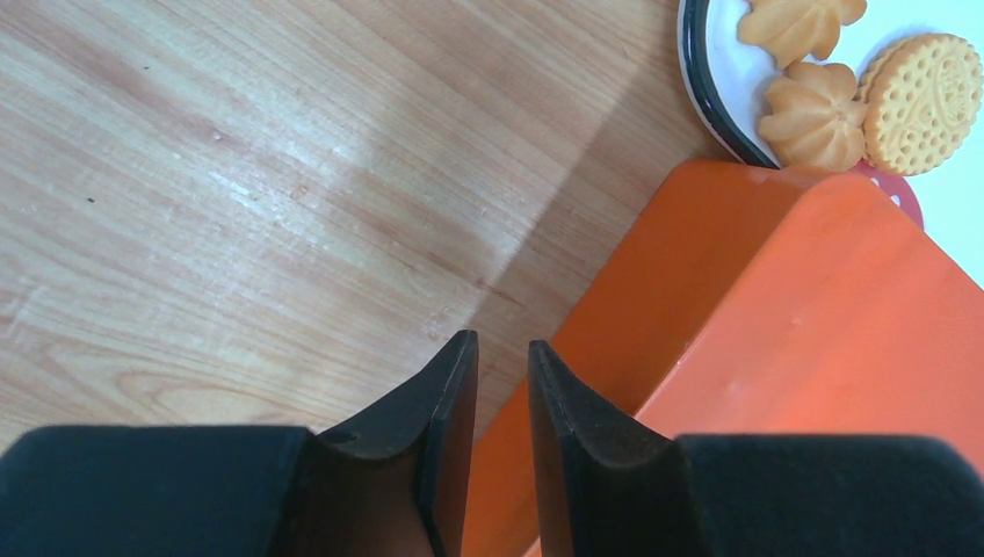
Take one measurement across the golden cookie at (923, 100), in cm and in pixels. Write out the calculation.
Physical span ≈ 4.6 cm
Endpoints: (913, 174), (934, 34)
Apparent span = √((934 - 913)² + (174 - 34)²) = 142 px
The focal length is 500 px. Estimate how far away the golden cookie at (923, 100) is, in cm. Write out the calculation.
Depth = focal length × physical span / apparent span = 500 × 4.6 / 142 = 16.2 cm
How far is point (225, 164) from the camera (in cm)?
14.2
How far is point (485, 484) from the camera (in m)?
0.17
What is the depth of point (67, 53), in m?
0.13
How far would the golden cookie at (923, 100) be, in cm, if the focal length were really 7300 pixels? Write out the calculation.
Depth = focal length × physical span / apparent span = 7300 × 4.6 / 142 = 236.5 cm
